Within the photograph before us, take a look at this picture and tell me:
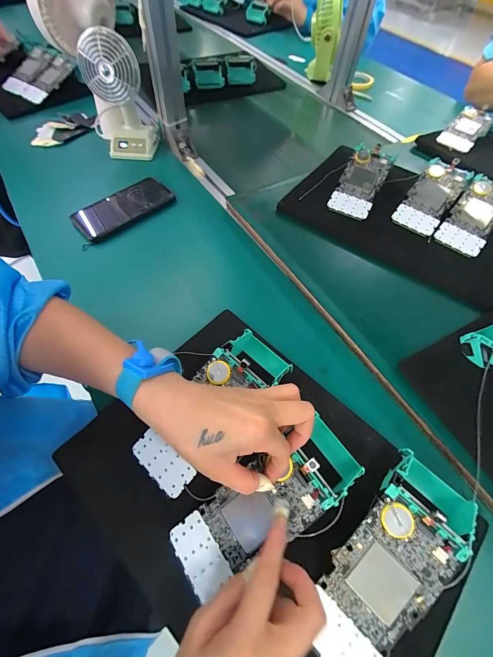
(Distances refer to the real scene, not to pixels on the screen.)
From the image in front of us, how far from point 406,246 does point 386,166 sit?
159 millimetres

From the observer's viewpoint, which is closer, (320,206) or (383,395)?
(383,395)

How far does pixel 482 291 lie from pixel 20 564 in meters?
0.609

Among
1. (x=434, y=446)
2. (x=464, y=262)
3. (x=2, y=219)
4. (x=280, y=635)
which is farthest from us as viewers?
(x=2, y=219)

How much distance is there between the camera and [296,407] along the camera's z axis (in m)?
0.239

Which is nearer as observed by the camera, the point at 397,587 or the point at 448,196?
the point at 397,587

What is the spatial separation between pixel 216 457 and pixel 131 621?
1.015 feet

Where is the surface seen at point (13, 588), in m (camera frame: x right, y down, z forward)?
(-0.196, 0.219, 0.246)

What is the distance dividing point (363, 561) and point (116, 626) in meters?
0.293

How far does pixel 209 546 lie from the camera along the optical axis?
25.0cm

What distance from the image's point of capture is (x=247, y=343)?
1.150ft

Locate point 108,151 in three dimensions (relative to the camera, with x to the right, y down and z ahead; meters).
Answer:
(-0.274, -0.350, 0.580)

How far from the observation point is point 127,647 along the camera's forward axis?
34.3cm

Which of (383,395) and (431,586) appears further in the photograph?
(383,395)

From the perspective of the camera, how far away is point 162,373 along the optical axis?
237 mm

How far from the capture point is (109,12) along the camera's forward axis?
450 mm

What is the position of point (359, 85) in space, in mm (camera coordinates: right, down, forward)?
(316, -678, 815)

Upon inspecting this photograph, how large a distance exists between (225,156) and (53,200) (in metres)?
0.469

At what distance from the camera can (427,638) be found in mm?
232

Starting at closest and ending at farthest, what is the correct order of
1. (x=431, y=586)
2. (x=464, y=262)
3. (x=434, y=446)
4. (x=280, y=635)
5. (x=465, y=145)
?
(x=280, y=635)
(x=431, y=586)
(x=434, y=446)
(x=464, y=262)
(x=465, y=145)

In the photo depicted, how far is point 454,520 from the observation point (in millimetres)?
268

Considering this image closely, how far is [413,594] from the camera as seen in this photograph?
8.81 inches

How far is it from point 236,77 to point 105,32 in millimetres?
459
